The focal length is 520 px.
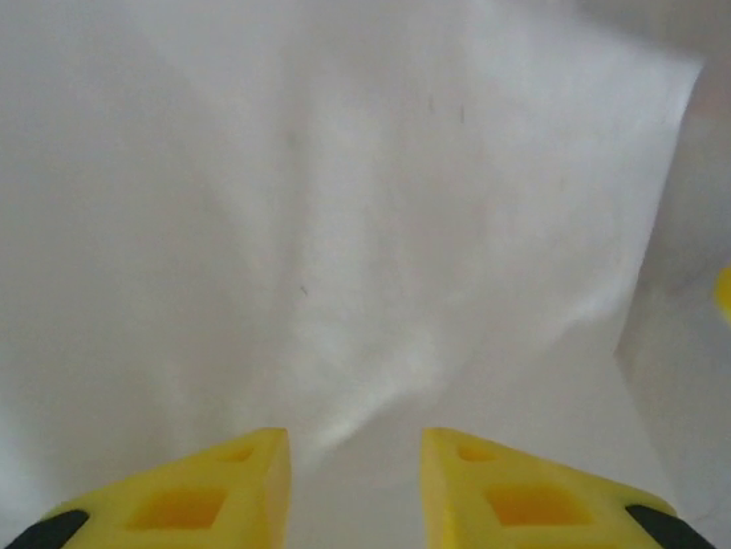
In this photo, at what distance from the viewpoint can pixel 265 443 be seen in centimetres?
8.3

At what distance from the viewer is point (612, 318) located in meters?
0.223

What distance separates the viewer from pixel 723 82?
0.945 feet

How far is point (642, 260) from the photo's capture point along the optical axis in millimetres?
237

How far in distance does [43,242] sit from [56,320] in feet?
0.061

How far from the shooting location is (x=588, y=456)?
209 millimetres

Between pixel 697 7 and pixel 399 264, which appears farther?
pixel 697 7

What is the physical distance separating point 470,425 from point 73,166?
14.4 centimetres

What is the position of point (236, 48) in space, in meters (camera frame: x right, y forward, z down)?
(-0.037, 0.146, -0.065)

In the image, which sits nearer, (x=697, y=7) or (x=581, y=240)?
(x=581, y=240)

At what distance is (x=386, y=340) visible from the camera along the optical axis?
0.542 feet

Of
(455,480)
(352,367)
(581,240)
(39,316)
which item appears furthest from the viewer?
(581,240)

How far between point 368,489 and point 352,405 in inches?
1.03

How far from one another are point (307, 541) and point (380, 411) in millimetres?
42

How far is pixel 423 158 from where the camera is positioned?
0.177 meters

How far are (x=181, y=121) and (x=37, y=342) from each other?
0.065 m

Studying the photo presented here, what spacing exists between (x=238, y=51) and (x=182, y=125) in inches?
1.13

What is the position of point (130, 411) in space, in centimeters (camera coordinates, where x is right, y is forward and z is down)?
(-5.8, 12.6, 3.4)

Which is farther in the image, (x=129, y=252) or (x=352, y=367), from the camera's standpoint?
(x=352, y=367)

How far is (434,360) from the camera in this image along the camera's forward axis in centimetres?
17.4

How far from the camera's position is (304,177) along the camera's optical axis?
15.4 cm

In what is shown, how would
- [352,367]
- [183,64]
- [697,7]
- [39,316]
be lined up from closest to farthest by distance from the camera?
1. [39,316]
2. [183,64]
3. [352,367]
4. [697,7]

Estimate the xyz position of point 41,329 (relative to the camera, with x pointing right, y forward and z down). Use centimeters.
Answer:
(-7.5, 11.8, 1.3)
